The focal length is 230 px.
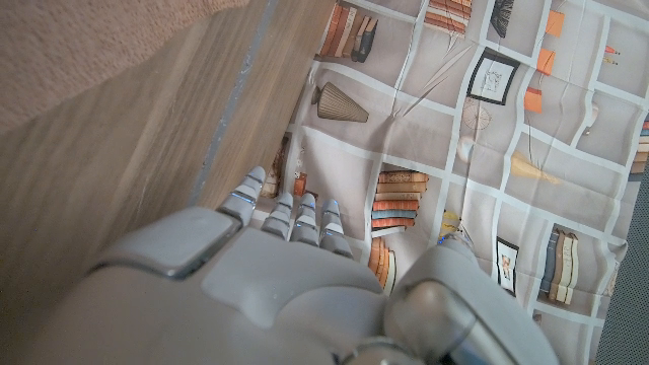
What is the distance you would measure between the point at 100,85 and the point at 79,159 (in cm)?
3.5

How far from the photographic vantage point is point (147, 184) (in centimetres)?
15.8

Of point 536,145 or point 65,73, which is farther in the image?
point 536,145

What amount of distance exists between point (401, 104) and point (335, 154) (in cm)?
19.1

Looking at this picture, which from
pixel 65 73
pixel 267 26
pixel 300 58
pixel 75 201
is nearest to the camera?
pixel 65 73

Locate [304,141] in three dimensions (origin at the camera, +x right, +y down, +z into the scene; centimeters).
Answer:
(-5.2, -9.9, 49.4)

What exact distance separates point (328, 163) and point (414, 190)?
7.79 inches

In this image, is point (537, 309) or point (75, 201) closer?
point (75, 201)

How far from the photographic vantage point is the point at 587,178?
0.545 m

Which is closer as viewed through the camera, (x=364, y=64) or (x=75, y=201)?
(x=75, y=201)

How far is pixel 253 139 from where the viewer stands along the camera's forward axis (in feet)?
1.059

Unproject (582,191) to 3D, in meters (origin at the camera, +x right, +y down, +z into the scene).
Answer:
(0.613, 0.002, 0.544)

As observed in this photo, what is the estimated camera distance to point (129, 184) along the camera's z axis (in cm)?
14.3

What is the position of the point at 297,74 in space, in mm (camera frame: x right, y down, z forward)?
(-58, -201, 423)

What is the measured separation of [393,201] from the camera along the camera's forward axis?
511mm

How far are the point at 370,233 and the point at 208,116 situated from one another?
0.393 m

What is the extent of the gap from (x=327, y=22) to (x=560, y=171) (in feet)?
2.089

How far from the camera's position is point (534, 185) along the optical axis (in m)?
0.531

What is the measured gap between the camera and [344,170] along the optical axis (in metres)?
0.509

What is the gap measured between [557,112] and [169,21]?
2.497 ft

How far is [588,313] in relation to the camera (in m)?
0.531

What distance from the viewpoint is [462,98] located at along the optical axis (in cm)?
53.3

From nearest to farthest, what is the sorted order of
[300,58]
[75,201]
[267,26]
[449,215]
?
1. [75,201]
2. [267,26]
3. [300,58]
4. [449,215]
